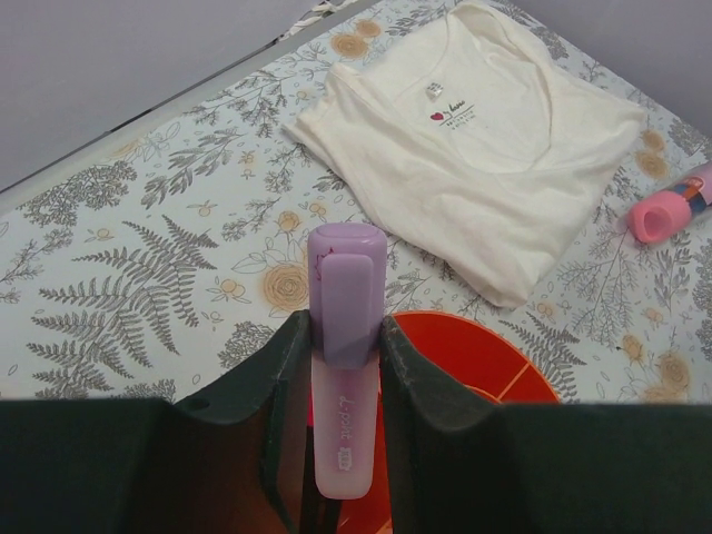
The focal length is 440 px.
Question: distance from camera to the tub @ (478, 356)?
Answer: 24.1 cm

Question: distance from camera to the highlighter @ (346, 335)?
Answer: 13.7 cm

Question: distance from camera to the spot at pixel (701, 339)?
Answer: 38.2 cm

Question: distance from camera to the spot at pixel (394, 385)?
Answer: 9.2 cm

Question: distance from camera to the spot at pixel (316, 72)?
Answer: 43.5 cm

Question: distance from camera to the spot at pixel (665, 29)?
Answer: 51.5 cm

